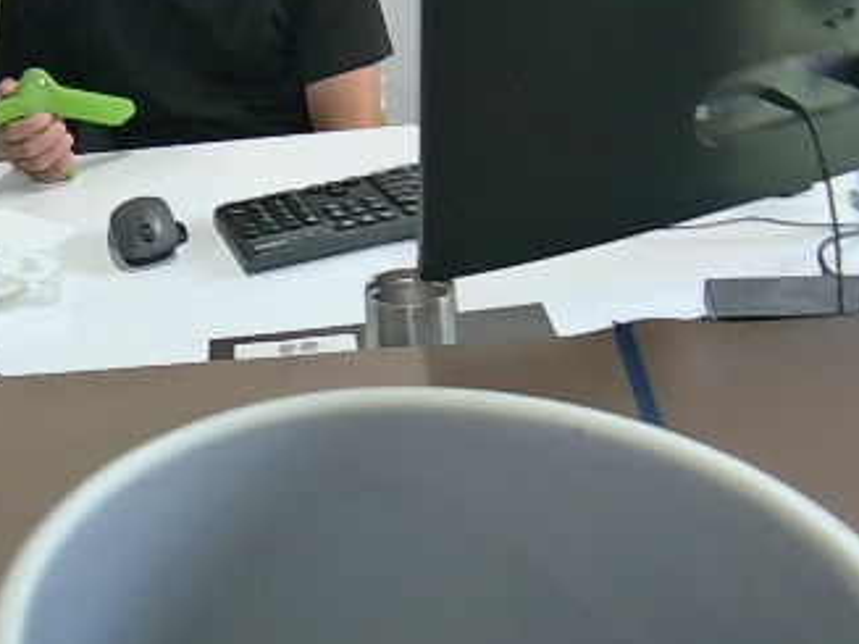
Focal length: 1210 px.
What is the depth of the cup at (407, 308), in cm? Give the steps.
Actual span: about 5.4 cm
Endpoints: (366, 308), (455, 308)
Apparent span = 455 - 366 = 89 px
Depth = focal length * actual span / apparent span = 1210 * 5.4 / 89 = 73.4 cm
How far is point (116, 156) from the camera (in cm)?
137.0
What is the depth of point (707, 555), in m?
0.156
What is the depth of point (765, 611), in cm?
15.2
